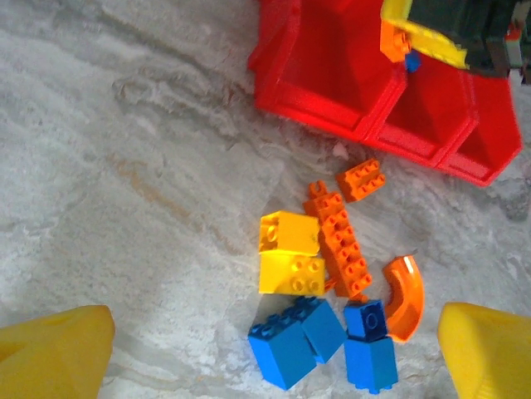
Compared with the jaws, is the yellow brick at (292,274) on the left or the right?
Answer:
right
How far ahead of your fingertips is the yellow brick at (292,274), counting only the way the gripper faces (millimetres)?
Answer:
146 mm from the fingertips.
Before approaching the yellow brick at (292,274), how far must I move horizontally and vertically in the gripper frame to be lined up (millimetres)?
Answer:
It's 16 mm right and 98 mm down.
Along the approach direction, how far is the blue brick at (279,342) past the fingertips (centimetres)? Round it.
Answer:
Roughly 10 cm ahead of the tips.
